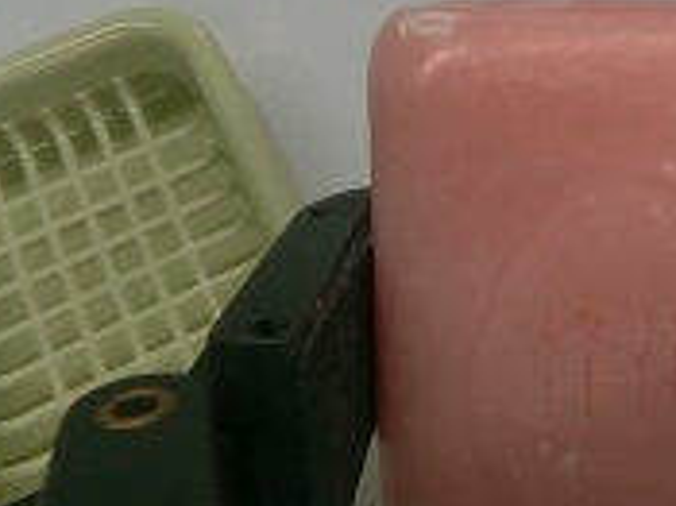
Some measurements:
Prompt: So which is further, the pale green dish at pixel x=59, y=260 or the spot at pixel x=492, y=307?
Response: the pale green dish at pixel x=59, y=260

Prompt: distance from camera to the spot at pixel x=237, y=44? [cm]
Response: 23.5 cm

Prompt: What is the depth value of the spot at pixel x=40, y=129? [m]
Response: 0.214 m

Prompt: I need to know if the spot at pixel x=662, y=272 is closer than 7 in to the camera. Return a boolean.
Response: true

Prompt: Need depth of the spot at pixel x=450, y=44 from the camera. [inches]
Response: 3.0 in

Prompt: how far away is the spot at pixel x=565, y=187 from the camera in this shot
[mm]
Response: 76 mm

